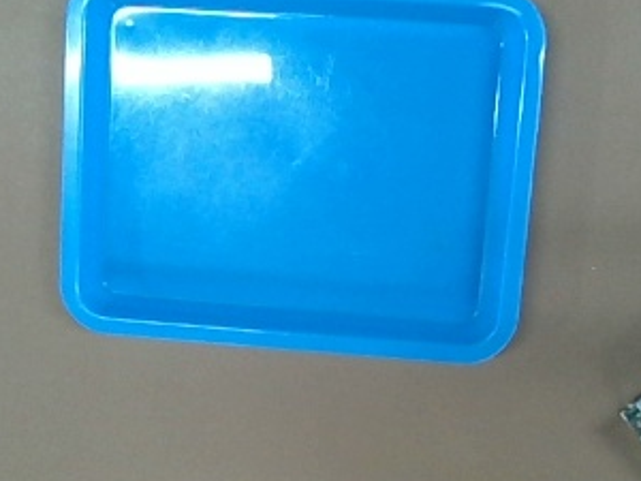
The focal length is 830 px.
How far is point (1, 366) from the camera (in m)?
0.647
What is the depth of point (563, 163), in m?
0.606
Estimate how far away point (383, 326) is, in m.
0.616
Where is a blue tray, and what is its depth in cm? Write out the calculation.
Pixel: (302, 165)
Endpoints: (63, 146), (534, 178)
Size in pixels = √((534 − 63)² + (178 − 146)²) = 472 px
Actual size ≈ 33.7 cm
Depth = focal length × actual size / size in pixels = 830 × 33.7 / 472 = 59.3 cm
